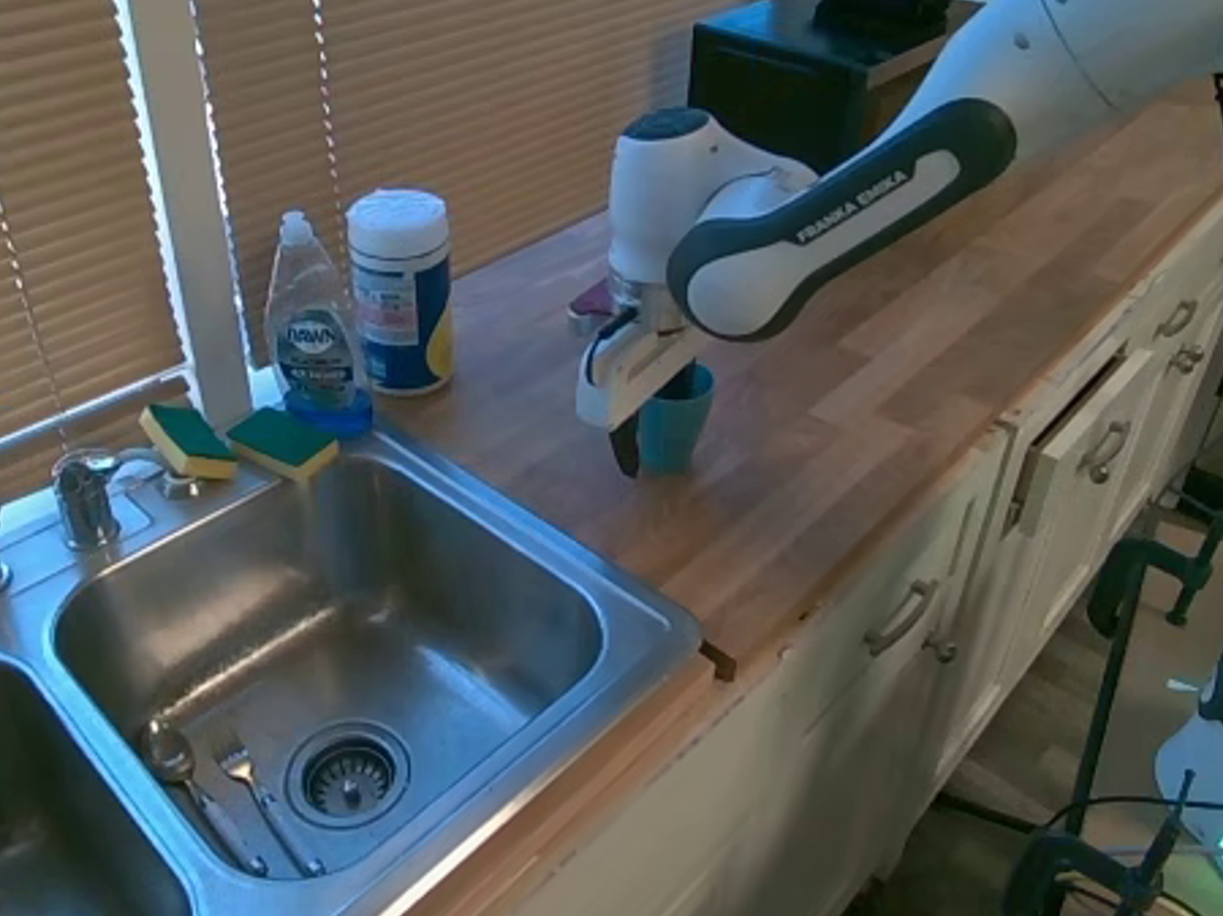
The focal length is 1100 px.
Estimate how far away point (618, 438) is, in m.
1.007
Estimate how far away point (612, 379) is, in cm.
91.7
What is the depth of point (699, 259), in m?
0.789
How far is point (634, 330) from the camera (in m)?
0.940
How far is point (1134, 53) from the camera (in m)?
0.655
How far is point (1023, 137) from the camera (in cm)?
69.6
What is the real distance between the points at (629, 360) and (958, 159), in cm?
32.0
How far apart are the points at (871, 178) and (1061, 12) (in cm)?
14.6
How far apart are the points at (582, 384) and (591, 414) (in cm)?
2.8
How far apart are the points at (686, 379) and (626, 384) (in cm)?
13.1
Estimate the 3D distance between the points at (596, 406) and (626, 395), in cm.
2.9
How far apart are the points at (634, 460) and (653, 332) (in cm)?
14.1
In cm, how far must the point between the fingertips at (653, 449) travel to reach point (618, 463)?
5.1
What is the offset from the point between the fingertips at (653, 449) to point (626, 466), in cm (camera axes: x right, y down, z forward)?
-3.1, 1.1, -4.0
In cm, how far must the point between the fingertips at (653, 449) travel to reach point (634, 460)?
5.4
